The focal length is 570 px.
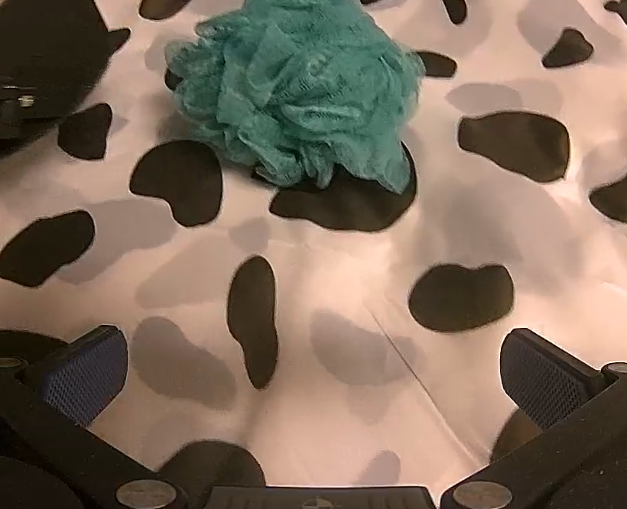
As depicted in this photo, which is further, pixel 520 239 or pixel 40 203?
pixel 40 203

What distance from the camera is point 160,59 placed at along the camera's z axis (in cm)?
39.5

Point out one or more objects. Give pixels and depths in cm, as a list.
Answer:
- white sheet (478,199): 28.3 cm

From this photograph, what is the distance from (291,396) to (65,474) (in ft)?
0.605

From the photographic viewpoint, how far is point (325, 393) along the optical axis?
0.241 metres

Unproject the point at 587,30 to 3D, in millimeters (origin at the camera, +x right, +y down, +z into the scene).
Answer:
(190, -150, 341)

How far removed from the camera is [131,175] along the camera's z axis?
327 millimetres

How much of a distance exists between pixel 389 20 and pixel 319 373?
27.5 centimetres

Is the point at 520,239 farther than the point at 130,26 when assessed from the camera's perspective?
No

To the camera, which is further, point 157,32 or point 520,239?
point 157,32

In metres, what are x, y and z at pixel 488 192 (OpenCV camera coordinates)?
(0.090, -0.031, 0.283)

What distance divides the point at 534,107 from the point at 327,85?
0.156 meters

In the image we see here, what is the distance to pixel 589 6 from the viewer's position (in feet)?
1.184

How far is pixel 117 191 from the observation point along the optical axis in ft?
1.046

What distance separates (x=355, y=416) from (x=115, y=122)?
24.8 centimetres

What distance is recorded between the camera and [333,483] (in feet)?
0.714

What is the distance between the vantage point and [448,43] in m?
0.374

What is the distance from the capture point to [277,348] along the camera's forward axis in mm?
254
